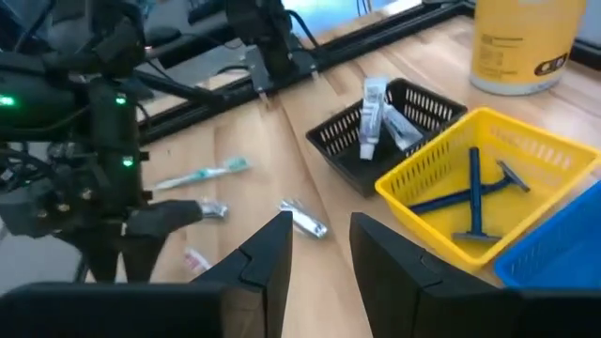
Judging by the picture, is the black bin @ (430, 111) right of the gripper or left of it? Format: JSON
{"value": "right"}

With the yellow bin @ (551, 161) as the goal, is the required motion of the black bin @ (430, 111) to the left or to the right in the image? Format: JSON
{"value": "right"}

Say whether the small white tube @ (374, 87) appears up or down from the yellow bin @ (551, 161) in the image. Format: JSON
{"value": "up"}

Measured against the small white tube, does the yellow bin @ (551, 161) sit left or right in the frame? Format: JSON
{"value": "right"}

